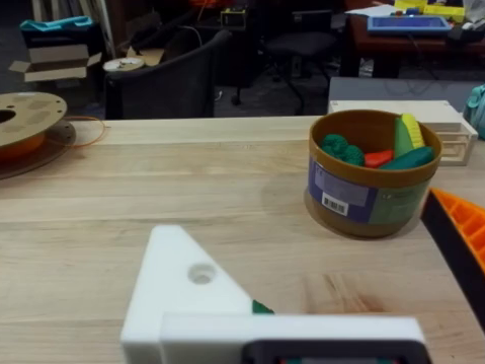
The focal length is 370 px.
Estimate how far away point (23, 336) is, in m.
0.322
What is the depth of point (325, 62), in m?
3.000
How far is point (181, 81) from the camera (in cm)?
106.8
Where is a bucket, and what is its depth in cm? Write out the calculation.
Location: (365, 200)
Edges: (309, 171), (432, 176)
Apparent size = sqrt((432 - 309)^2 + (176 - 171)^2) = 123 px
True size ≈ 12.2 cm
Depth = focal length * true size / apparent size = 370 * 12.2 / 123 = 36.7 cm
